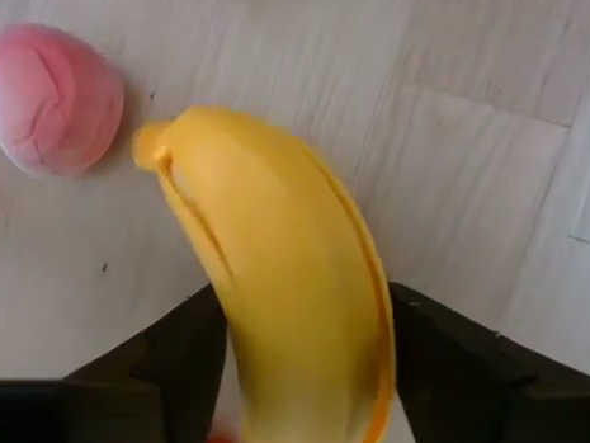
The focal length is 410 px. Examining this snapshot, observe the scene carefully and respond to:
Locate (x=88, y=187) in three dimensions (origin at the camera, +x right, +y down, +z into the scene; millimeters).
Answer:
(-47, -8, 89)

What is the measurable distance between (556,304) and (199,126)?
8.6 cm

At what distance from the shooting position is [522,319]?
0.10 metres

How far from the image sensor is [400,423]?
97 mm

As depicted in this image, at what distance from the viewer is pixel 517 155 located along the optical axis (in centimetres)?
9.2

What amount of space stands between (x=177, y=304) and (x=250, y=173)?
0.04 metres

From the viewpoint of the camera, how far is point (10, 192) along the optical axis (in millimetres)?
88

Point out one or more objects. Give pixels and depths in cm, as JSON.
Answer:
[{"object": "banana", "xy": [282, 286], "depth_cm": 7.4}]

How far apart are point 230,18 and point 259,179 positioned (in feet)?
0.13

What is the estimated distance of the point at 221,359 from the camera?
0.09 metres

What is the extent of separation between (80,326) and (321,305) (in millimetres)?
59

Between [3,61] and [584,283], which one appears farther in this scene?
[584,283]

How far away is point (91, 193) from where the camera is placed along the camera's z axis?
0.09 m

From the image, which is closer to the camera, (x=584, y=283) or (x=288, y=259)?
(x=288, y=259)

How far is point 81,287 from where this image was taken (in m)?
0.09

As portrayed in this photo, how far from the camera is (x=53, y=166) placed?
0.08 meters

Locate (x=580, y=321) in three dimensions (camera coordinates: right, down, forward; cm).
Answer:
(6.3, 2.2, 9.6)

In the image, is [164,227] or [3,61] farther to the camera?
[164,227]
